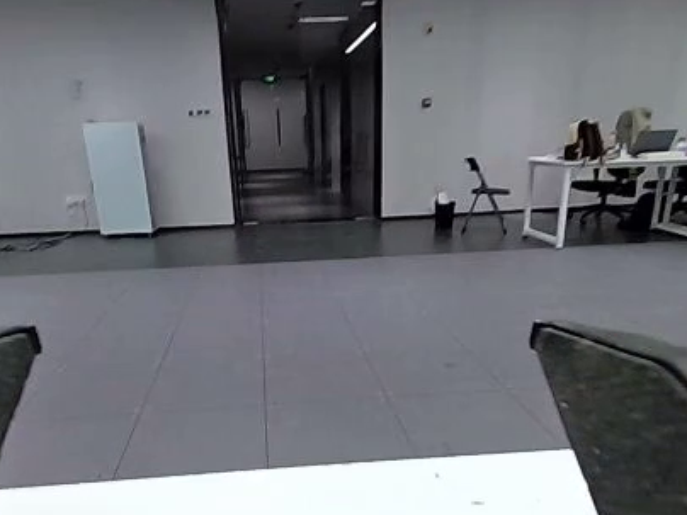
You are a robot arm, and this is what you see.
- camera-to-spot at pixel x=473, y=463 distance: 47.7cm.
- the spot at pixel x=318, y=510 distance from lens: 41.4cm.
- the spot at pixel x=660, y=452 camera distance: 6.6cm.
- the spot at pixel x=570, y=344 distance from lens: 8.8cm.
- the spot at pixel x=213, y=485 depth value: 44.2cm.
